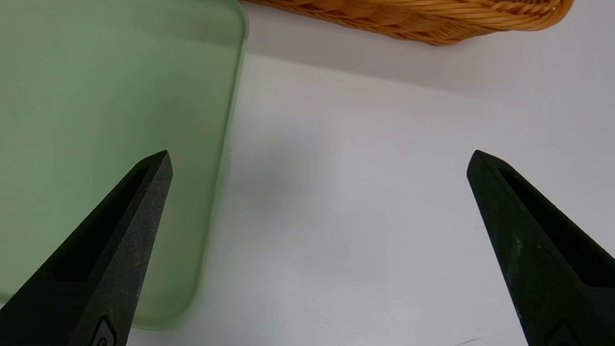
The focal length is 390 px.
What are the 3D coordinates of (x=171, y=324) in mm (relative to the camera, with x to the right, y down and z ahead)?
(-97, 108, 270)

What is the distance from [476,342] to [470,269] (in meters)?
0.052

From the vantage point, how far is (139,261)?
92 mm

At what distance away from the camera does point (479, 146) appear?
33.0cm

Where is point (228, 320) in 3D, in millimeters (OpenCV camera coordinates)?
(-57, 106, 275)

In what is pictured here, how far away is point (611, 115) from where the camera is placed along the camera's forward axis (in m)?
0.352

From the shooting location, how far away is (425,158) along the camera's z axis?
12.68 inches

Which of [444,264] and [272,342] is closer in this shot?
[272,342]

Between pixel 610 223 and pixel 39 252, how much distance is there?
1.457 feet

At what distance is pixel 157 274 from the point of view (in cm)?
27.6

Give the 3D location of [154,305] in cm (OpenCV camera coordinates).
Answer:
(-11.0, 9.5, 27.1)

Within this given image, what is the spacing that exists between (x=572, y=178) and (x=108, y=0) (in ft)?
1.368

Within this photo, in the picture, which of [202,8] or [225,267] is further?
[202,8]

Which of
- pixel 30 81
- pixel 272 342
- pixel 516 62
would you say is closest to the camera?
pixel 272 342

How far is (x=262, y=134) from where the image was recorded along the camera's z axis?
311mm

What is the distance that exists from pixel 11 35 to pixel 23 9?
0.082 ft

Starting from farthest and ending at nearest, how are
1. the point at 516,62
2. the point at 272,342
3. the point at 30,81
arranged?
the point at 516,62, the point at 30,81, the point at 272,342

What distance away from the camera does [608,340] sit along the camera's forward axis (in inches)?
2.59

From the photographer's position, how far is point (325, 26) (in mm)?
342

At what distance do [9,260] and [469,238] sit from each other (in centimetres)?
34.4

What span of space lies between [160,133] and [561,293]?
0.283 m

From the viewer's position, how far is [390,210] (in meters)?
0.308
